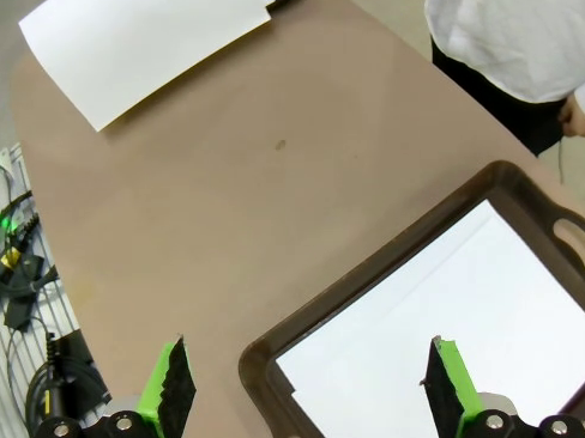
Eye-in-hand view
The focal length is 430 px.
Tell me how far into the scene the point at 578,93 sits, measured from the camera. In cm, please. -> 52.1 centimetres
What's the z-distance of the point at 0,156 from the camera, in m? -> 0.846 metres
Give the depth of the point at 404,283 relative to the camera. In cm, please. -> 45.1 centimetres
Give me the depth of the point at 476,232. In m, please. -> 0.454 metres
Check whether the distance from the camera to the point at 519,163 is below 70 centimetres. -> yes
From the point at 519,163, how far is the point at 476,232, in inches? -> 4.5 inches
